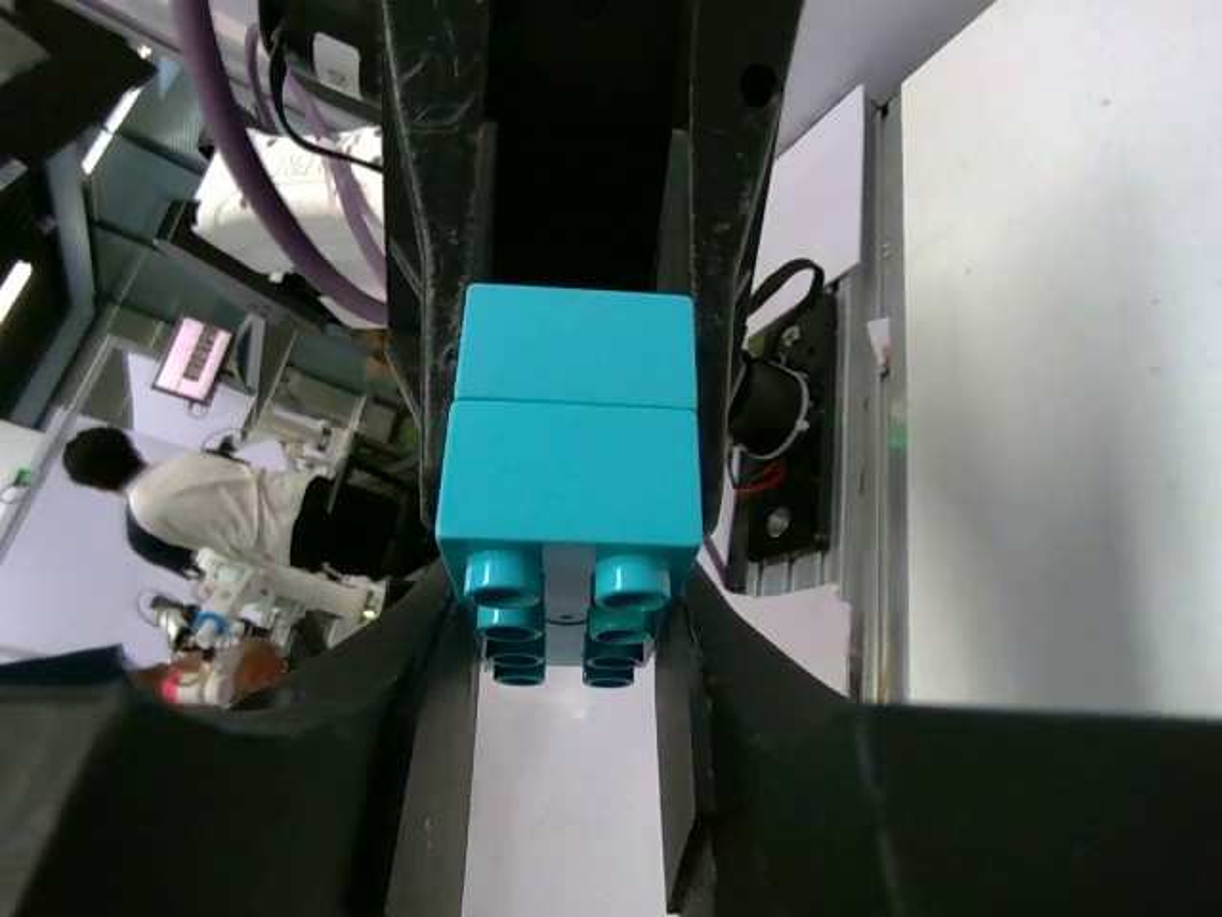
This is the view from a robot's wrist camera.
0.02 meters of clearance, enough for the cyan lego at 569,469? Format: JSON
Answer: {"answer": false}
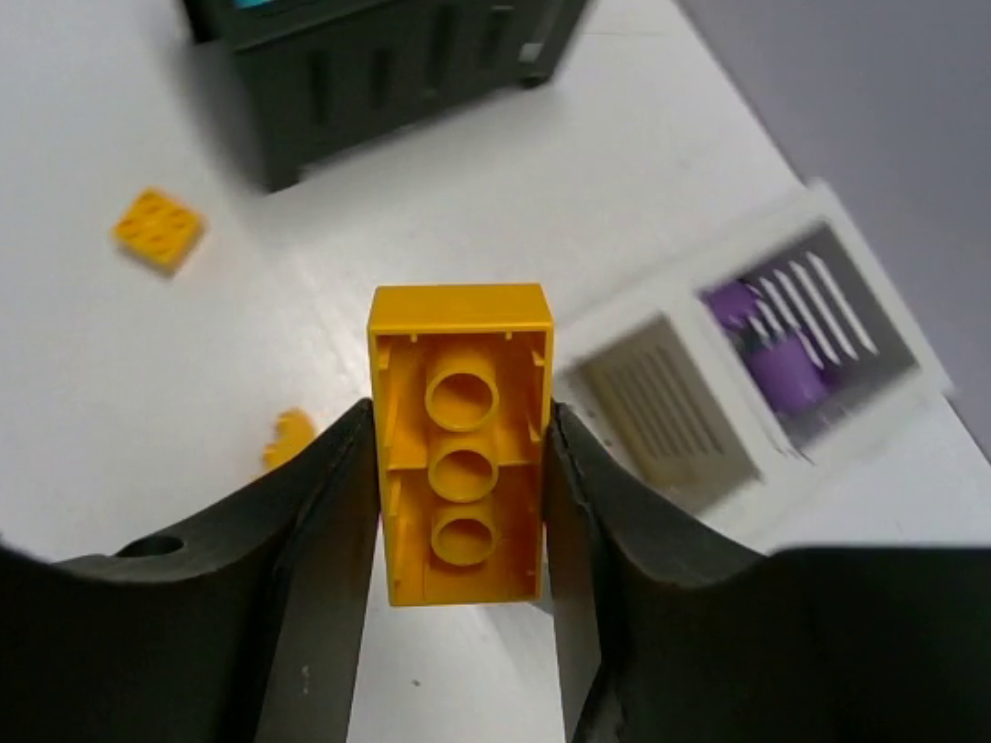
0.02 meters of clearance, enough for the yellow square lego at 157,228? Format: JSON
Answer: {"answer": false}
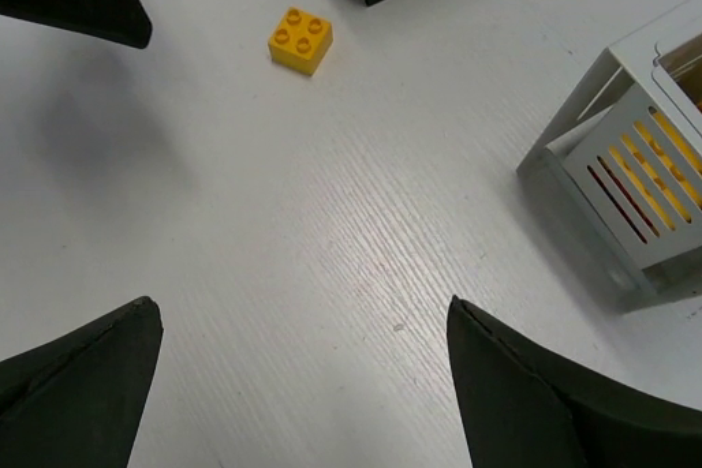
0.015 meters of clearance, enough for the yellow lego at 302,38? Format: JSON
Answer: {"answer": false}
